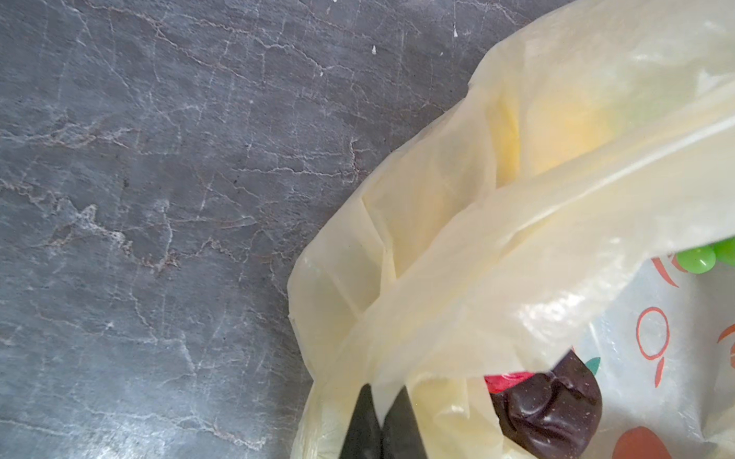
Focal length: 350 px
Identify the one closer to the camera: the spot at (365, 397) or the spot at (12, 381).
spot at (365, 397)
